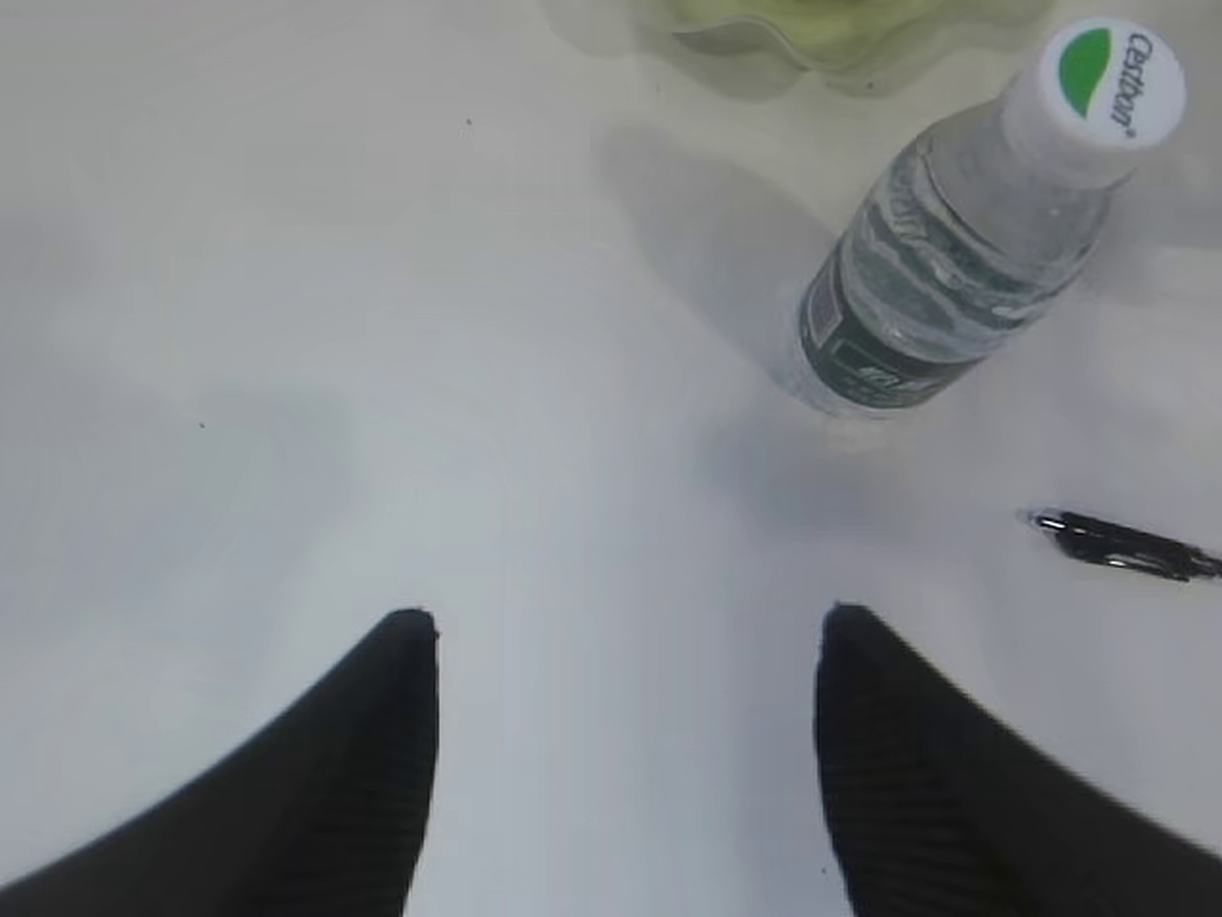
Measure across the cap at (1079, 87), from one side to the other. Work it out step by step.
Physical size: about 2.9 cm
Edge pixels: (1043, 51), (1143, 151)
Size in the image = sqrt((1143 - 1043)^2 + (151 - 51)^2) = 141 px
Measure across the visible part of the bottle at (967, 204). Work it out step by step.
Physical size: about 5.4 cm
Edge pixels: (905, 151), (1065, 287)
Size in the image = sqrt((1065 - 905)^2 + (287 - 151)^2) = 210 px
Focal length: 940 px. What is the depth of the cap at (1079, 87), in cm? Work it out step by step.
Distance = focal length * physical size / size in the image = 940 * 2.9 / 141 = 19.3 cm
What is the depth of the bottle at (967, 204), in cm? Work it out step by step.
Distance = focal length * physical size / size in the image = 940 * 5.4 / 210 = 24.2 cm
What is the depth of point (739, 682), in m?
0.33
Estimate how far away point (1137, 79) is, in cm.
19.4
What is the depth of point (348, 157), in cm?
37.5
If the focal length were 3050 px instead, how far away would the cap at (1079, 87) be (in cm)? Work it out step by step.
Distance = focal length * physical size / size in the image = 3050 * 2.9 / 141 = 62.7 cm
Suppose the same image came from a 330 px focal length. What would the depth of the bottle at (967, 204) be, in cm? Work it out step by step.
Distance = focal length * physical size / size in the image = 330 * 5.4 / 210 = 8.5 cm
